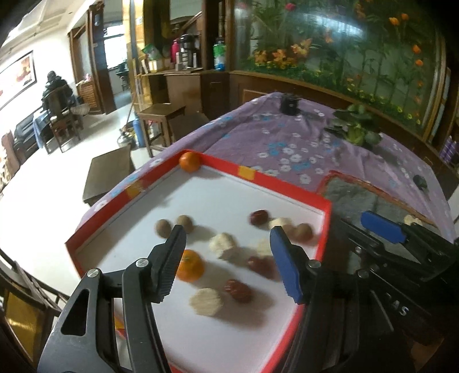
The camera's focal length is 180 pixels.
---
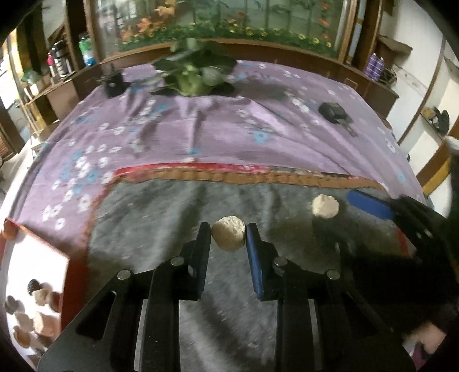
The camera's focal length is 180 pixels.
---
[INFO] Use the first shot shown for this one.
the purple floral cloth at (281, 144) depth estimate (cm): 38
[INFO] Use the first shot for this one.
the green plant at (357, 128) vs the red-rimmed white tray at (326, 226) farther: green plant
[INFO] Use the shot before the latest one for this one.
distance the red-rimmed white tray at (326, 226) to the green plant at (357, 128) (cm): 36
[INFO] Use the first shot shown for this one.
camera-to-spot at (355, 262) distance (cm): 17
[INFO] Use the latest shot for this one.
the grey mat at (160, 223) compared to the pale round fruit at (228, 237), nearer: pale round fruit
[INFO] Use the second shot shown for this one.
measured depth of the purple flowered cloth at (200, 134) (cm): 24
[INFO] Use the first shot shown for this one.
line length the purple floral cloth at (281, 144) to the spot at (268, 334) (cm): 36
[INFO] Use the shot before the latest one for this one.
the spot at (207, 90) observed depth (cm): 136
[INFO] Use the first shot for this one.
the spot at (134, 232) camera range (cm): 20
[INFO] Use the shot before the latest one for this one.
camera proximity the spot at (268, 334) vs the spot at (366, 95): spot at (268, 334)
